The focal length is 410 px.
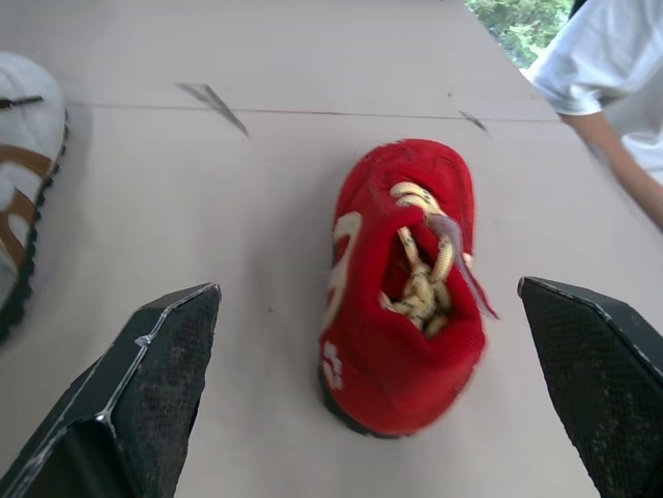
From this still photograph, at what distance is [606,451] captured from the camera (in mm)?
69

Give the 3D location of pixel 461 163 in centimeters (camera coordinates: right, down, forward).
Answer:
(6.3, -4.2, 19.4)

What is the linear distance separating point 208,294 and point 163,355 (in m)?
0.025

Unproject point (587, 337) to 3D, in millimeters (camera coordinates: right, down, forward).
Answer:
(48, 16, 75)

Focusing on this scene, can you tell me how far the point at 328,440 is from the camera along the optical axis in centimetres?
14.6

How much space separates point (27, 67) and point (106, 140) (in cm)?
6.2

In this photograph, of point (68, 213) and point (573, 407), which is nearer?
point (573, 407)

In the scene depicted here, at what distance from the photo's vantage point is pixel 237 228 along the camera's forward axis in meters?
0.196

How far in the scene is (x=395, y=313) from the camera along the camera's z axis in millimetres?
118

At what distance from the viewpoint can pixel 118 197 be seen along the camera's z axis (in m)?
0.193

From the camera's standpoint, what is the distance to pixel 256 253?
189 mm

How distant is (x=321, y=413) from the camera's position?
0.499ft

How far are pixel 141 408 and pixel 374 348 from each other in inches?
2.87

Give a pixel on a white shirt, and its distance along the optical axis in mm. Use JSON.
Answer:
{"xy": [610, 73], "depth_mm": 630}

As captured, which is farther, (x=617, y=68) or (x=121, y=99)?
(x=617, y=68)

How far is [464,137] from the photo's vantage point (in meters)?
0.272

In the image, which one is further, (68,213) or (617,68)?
(617,68)

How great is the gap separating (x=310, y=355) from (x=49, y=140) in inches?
6.62
